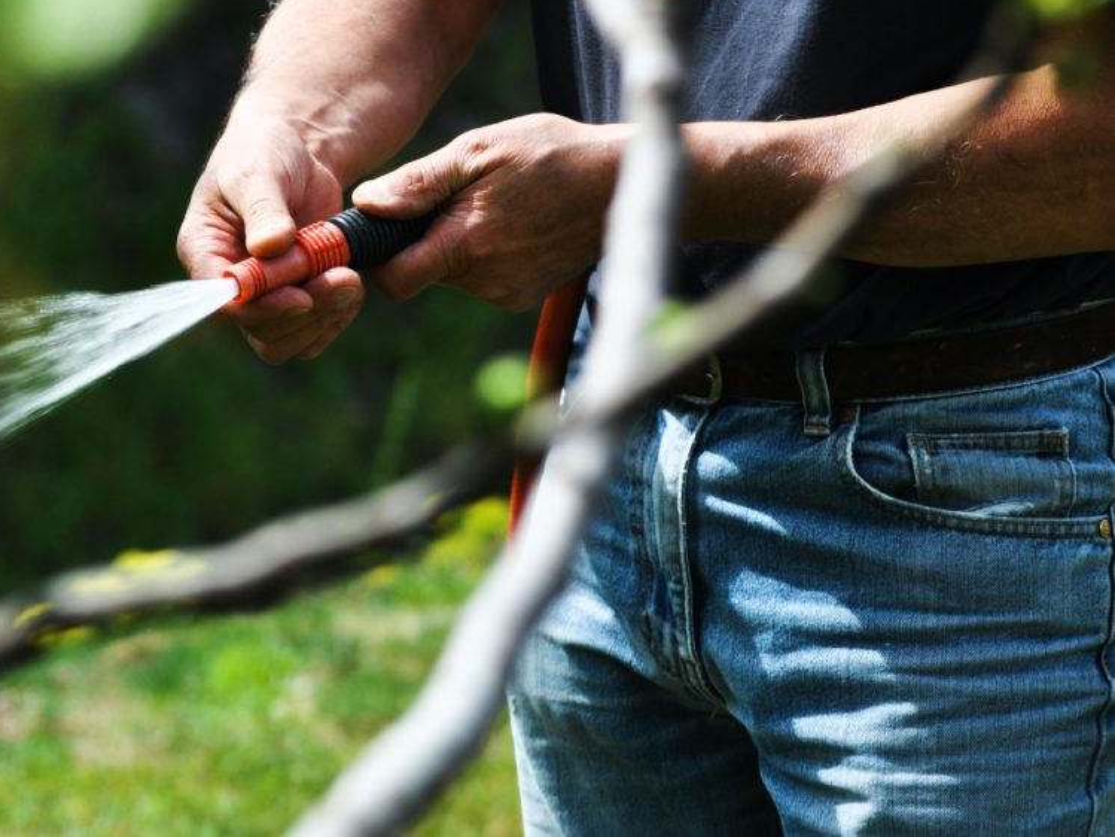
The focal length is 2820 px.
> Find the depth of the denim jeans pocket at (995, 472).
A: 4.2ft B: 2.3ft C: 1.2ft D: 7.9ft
A
